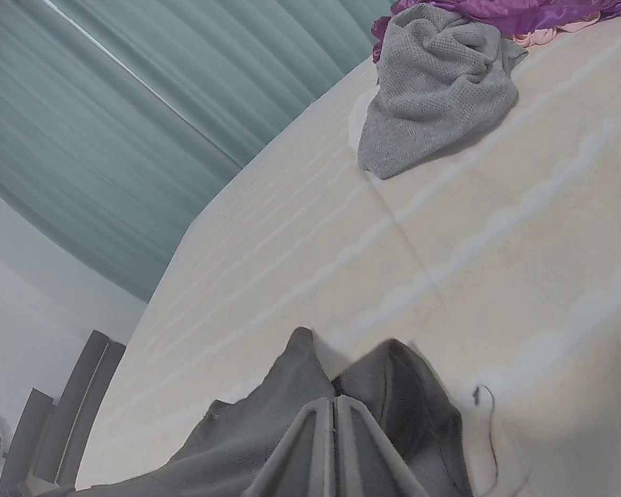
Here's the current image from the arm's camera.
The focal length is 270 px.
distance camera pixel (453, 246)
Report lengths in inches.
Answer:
6.5
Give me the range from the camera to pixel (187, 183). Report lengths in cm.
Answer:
167.2
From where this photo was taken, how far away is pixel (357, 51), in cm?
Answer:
121.9
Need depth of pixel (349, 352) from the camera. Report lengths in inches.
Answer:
6.8
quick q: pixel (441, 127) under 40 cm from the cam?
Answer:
Yes.
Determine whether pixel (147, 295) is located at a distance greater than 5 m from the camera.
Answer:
No.
